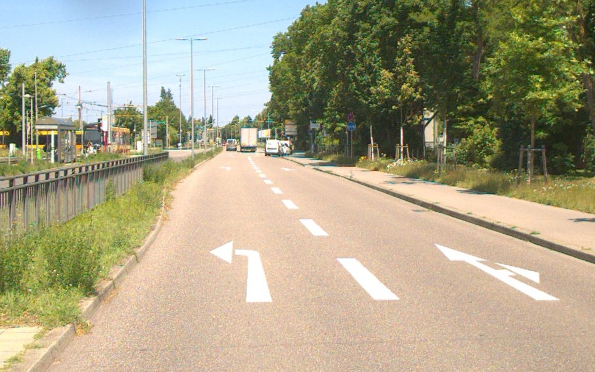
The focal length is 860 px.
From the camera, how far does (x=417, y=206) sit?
22.0 metres

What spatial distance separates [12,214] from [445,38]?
2521 cm

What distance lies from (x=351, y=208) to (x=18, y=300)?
14.4m

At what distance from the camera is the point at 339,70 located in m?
75.7

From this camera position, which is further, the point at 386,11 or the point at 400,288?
the point at 386,11

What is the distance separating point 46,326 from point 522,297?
484cm

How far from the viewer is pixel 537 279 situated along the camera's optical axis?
10199 millimetres

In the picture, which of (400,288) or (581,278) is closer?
(400,288)

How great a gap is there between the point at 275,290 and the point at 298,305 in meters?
0.89

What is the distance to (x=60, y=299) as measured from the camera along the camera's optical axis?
7.55m

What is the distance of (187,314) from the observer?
7877 mm

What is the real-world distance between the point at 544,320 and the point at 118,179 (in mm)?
14696

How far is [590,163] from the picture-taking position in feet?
103

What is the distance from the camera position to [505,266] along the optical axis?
11.2 metres

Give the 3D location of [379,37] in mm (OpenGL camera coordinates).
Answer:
(4982, 8568, -52162)

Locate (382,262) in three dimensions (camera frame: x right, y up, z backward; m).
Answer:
(1.10, -0.95, -11.33)

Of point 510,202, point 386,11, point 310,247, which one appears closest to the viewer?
point 310,247

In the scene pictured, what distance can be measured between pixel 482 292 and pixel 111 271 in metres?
3.96

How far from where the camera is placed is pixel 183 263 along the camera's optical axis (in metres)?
11.1

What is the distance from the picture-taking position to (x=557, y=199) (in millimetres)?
20115

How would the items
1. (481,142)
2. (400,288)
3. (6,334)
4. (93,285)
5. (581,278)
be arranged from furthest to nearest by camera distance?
(481,142)
(581,278)
(400,288)
(93,285)
(6,334)

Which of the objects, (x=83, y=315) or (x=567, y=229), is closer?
(x=83, y=315)

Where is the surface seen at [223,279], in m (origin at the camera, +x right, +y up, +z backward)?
(-0.84, -1.01, -9.84)
